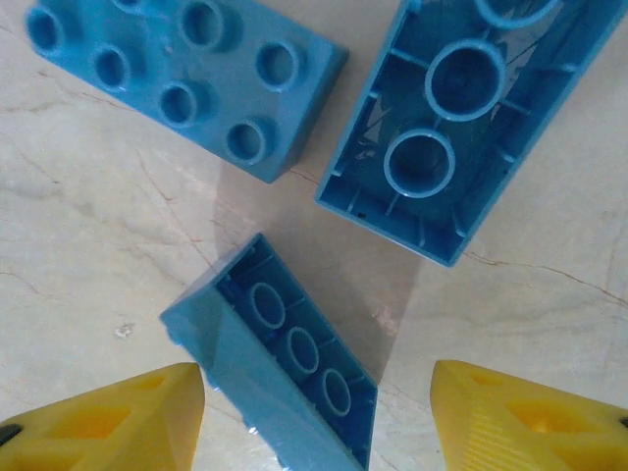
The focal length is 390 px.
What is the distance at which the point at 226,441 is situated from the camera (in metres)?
0.153

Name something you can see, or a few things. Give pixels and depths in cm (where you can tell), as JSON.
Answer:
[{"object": "upturned blue lego", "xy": [482, 118]}, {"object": "studded blue lego", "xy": [186, 78], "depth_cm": 7.9}]

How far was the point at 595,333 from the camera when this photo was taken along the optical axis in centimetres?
10.0

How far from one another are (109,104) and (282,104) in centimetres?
6.1

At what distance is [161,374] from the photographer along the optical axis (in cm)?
8.3

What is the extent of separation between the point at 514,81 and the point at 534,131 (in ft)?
0.075

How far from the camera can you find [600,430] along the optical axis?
0.060 m

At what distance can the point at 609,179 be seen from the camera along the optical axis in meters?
0.085

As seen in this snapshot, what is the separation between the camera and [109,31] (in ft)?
0.259

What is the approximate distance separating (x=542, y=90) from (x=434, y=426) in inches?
4.10

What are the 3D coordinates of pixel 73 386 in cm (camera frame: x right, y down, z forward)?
(-10.1, 6.4, 16.4)

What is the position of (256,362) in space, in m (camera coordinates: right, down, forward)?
(-0.012, 0.029, 0.090)

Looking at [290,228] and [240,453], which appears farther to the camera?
[240,453]

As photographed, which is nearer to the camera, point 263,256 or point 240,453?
point 263,256

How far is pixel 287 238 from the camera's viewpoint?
0.111 metres

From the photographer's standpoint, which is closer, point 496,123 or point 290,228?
point 496,123

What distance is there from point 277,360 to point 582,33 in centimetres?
9.0

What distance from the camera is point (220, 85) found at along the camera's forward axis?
0.078 metres
